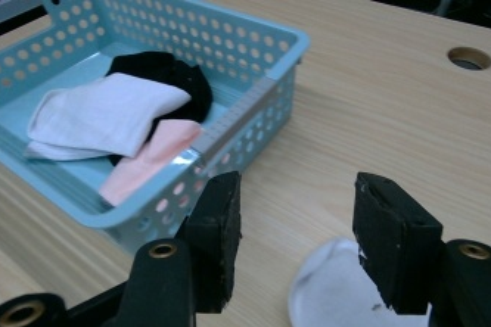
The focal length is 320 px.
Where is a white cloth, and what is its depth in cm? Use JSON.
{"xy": [93, 118], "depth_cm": 27.5}
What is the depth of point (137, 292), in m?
0.056
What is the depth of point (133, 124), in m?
0.268
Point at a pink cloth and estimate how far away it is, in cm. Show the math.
Location: (177, 131)
Edges: (105, 200), (187, 121)
Span in pixels = √((187 − 105)² + (200 − 121)²) = 114 px
Real span ≈ 8.9 cm
Distance from the camera = focal length × real span / span in pixels = 320 × 8.9 / 114 = 25.0 cm
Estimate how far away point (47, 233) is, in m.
0.246
